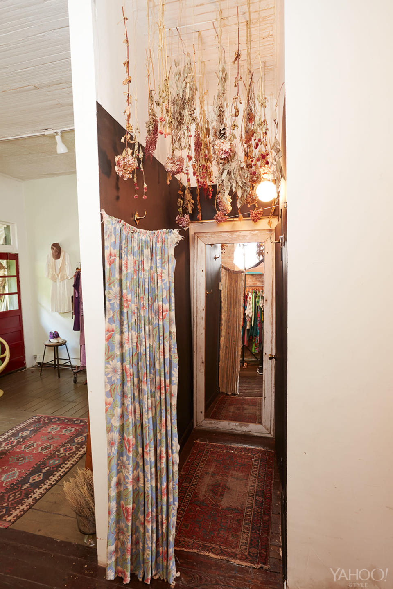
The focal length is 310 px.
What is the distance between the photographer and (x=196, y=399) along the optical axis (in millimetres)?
3340

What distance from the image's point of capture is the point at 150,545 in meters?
1.72

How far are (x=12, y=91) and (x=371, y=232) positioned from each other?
3.40m

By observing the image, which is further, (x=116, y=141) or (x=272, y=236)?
(x=272, y=236)

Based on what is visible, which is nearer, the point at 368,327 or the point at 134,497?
the point at 368,327

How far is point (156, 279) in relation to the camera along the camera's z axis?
1.77m

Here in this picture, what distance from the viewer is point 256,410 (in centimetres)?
327

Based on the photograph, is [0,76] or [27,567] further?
[0,76]

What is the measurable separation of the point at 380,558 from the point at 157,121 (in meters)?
2.68

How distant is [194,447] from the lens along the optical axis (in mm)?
3025

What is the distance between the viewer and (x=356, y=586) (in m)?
1.54

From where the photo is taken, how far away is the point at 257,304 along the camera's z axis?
10.7ft

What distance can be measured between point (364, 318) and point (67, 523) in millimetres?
2406

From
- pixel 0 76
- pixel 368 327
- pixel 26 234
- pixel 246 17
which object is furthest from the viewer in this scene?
pixel 26 234

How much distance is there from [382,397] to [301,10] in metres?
1.91

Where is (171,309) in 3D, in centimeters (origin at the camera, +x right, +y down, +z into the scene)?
(-14, 9, 179)

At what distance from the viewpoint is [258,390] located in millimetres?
3287

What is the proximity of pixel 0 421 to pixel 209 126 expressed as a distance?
394 cm

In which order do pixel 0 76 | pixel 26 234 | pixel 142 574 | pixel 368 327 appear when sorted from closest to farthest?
1. pixel 368 327
2. pixel 142 574
3. pixel 0 76
4. pixel 26 234

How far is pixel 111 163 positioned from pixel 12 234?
455 cm

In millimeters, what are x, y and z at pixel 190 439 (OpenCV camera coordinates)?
(-65, 1493, 3150)

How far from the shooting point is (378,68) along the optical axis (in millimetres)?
1417

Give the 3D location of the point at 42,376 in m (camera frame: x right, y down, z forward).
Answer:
(-2.62, 1.40, 5.23)
